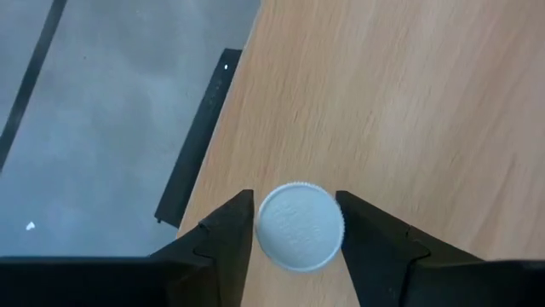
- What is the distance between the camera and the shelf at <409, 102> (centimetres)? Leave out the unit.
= 13
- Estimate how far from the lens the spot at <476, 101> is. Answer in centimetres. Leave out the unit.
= 13
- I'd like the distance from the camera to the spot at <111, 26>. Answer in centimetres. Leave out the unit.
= 111
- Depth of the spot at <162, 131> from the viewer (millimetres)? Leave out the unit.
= 1067
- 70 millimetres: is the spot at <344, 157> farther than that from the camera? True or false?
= true
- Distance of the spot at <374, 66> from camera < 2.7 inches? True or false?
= false
